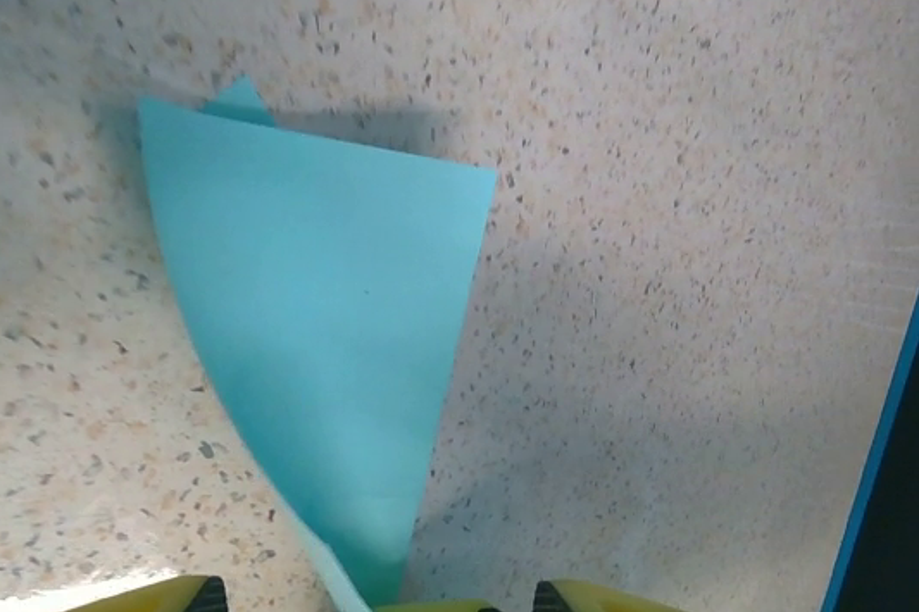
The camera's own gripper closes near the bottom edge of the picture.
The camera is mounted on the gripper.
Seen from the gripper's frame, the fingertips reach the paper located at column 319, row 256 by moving 1.6 cm to the left, 1.9 cm up and 9.8 cm forward.
